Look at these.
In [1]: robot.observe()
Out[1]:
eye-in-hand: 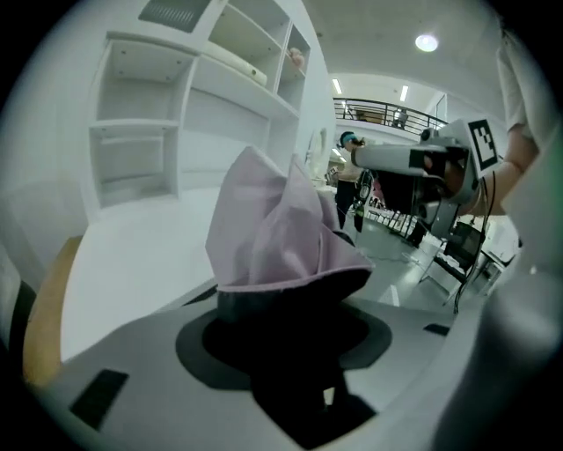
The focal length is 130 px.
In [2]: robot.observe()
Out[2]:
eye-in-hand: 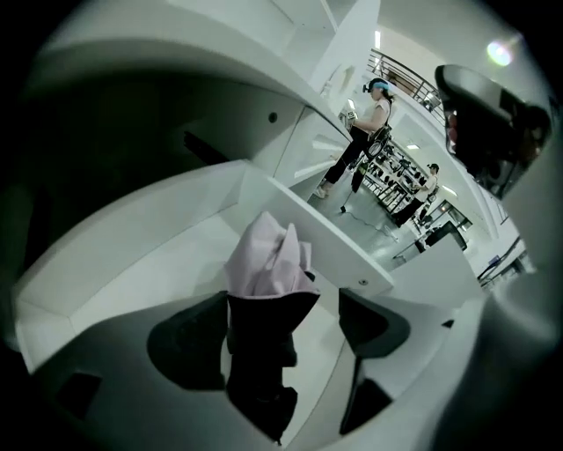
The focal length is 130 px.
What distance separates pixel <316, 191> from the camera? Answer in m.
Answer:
1.580
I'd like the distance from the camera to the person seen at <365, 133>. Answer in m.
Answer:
1.013
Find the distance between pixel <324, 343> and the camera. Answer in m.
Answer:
0.144
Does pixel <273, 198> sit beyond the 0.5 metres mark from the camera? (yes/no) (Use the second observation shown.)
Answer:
No
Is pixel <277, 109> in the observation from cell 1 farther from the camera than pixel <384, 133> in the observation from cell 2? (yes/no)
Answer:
No
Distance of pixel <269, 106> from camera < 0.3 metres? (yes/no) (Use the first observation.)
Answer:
No
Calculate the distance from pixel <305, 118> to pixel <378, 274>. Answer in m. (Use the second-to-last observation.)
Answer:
1.966
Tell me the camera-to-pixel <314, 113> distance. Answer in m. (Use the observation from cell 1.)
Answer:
1.252
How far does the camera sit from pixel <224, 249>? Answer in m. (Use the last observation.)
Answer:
0.176
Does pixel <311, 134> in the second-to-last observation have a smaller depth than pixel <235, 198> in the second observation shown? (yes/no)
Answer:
No
